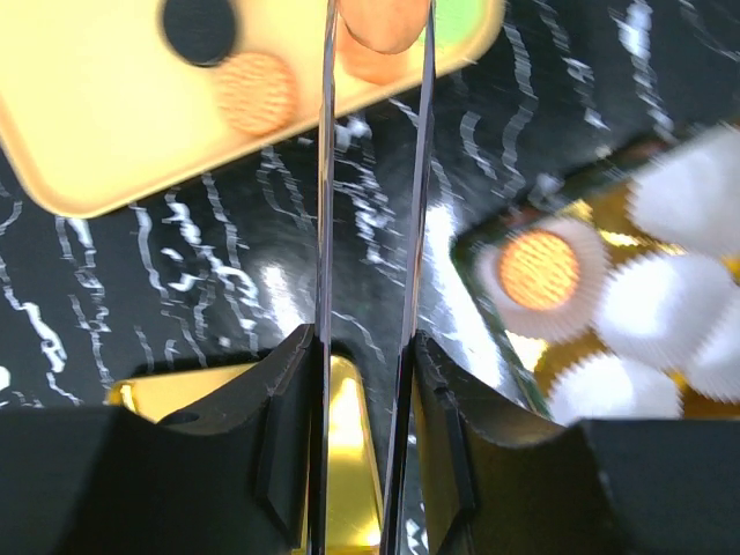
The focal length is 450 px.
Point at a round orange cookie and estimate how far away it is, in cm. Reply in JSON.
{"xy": [538, 265], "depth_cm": 27.5}
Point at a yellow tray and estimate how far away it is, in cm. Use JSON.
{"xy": [109, 120], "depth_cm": 27.9}
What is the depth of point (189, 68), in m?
0.272
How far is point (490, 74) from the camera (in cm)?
27.2
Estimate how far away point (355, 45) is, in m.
0.258
